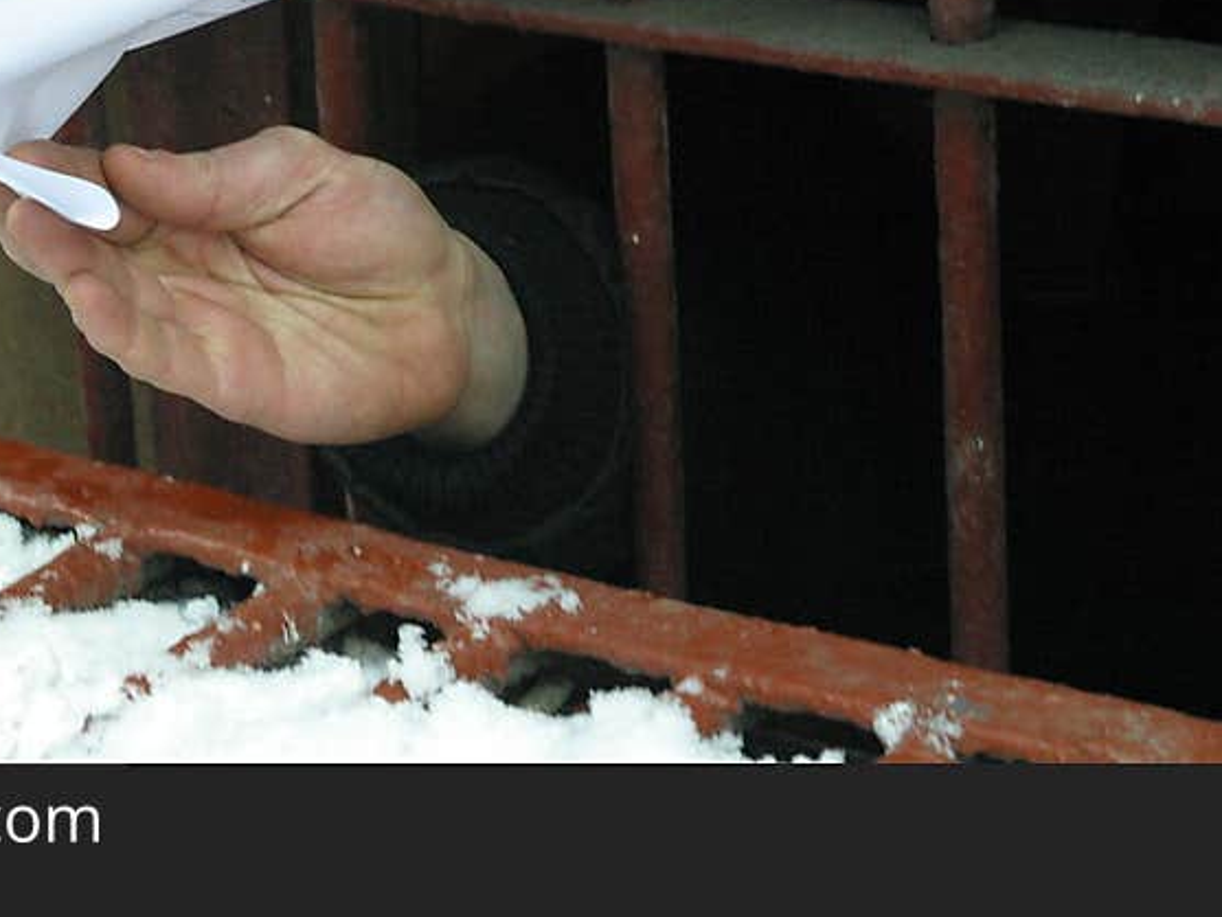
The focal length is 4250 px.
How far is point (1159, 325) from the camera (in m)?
1.675
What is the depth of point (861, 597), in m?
1.688
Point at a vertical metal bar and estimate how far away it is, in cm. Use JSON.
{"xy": [643, 233], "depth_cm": 151.2}
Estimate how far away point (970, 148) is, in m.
1.436
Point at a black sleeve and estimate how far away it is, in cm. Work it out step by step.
Pixel: (558, 409)
Endpoints: (510, 553), (545, 180)
Apparent size = √((545 - 510)² + (553 - 180)²) = 375 px
Actual size ≈ 13.6 cm
Distance from the camera = focal length · actual size / apparent size = 4250 · 13.6 / 375 = 154.1 cm
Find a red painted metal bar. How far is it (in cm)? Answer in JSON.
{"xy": [839, 40], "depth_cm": 143.9}
